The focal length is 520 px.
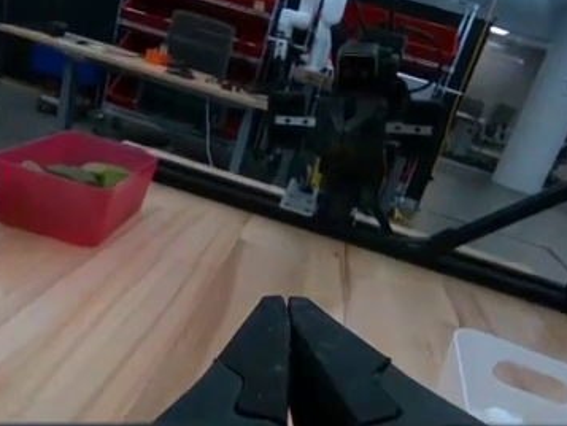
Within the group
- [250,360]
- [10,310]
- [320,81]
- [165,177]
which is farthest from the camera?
[320,81]

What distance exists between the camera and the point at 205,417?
59 mm

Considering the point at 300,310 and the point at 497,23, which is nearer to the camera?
the point at 300,310

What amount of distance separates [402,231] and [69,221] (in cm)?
55.0

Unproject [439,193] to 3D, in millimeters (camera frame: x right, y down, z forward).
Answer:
(1351, -169, 4629)

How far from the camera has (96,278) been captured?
0.454m

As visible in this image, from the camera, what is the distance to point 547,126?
15.923 feet

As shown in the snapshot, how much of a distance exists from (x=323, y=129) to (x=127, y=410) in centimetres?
36.4

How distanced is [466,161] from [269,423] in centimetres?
541.7

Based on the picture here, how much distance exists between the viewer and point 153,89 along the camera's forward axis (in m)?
3.561

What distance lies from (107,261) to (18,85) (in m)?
5.108

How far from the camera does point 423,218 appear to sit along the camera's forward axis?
156.64 inches

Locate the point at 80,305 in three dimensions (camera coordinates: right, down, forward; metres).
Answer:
(-0.167, 0.076, 0.406)

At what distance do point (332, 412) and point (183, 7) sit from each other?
4.097 meters

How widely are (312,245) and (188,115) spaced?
304.5cm

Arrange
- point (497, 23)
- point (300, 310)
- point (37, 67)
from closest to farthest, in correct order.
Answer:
point (300, 310) < point (37, 67) < point (497, 23)

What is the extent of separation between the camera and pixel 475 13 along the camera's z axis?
438.8 centimetres

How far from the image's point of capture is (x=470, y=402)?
0.383 metres

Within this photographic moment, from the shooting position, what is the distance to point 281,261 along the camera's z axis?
2.041ft

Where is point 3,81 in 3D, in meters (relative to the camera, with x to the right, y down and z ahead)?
(-2.704, -1.267, 4.815)

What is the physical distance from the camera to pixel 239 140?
10.941 feet

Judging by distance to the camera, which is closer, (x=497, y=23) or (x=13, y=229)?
(x=13, y=229)
